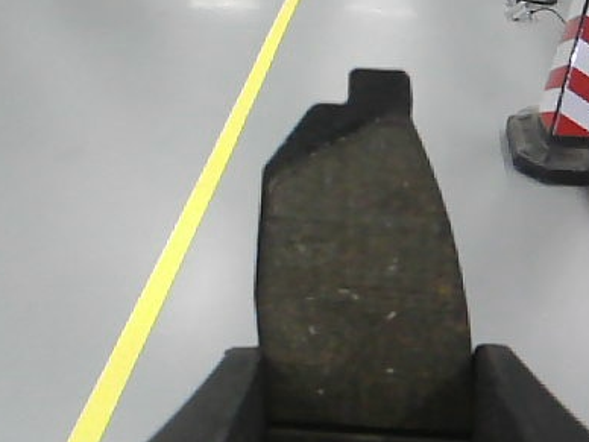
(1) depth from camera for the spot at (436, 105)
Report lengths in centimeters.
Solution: 232.5 centimeters
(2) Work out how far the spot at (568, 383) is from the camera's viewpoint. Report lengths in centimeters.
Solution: 138.0 centimeters
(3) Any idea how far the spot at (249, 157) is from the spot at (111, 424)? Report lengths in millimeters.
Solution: 929 millimeters
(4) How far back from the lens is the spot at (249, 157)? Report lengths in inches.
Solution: 82.3 inches
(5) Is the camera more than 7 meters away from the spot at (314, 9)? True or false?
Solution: false
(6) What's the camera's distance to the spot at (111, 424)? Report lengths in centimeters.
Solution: 135.5 centimeters
